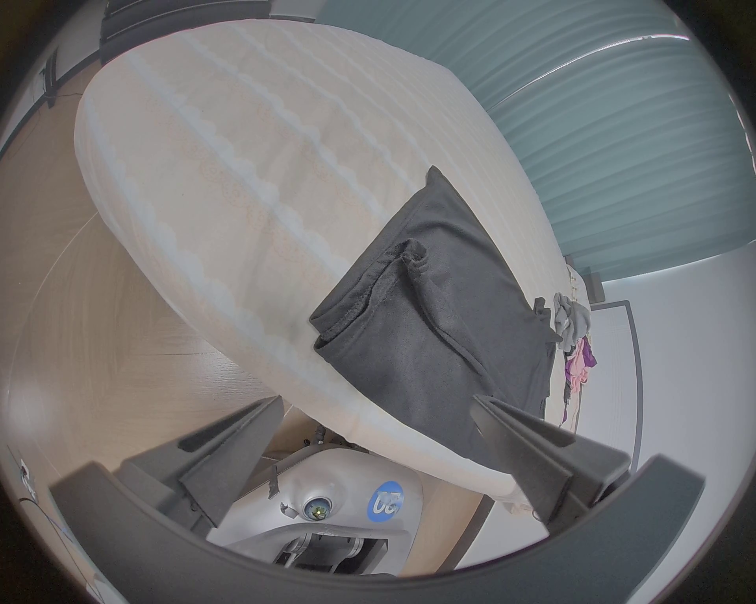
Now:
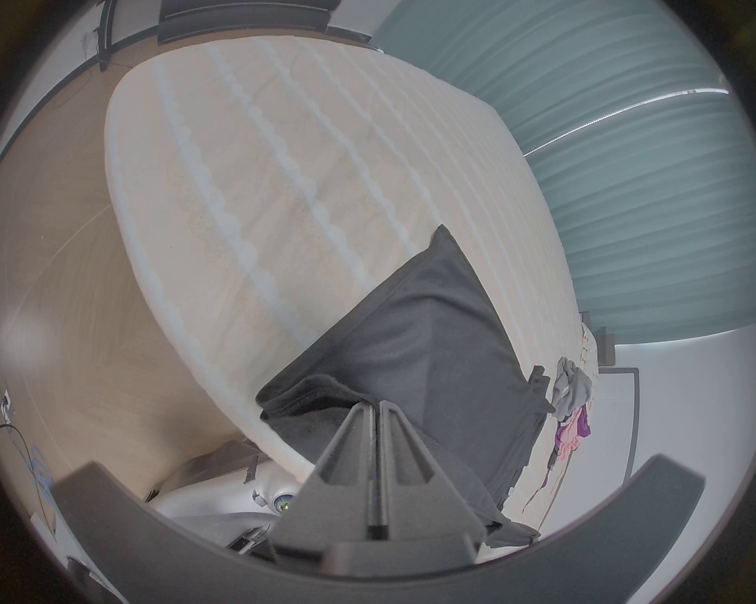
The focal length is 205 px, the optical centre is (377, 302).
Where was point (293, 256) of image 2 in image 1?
[312, 192]
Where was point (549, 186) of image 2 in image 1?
[515, 139]
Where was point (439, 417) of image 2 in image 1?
[471, 340]
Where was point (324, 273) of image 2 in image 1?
[343, 206]
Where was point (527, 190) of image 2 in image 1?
[496, 142]
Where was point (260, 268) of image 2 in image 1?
[282, 203]
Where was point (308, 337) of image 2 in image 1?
[341, 266]
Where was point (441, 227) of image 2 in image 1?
[432, 167]
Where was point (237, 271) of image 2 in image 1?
[259, 208]
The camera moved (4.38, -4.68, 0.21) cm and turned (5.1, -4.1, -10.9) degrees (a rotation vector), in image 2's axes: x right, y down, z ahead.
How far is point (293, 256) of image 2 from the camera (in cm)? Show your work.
Same point in image 1: (312, 192)
Lens distortion: too large to triangulate
Depth by eye ≈ 16.2 cm
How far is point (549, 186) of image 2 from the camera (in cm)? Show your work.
Same point in image 1: (515, 139)
Lens distortion: too large to triangulate
Depth by eye ≈ 99.9 cm
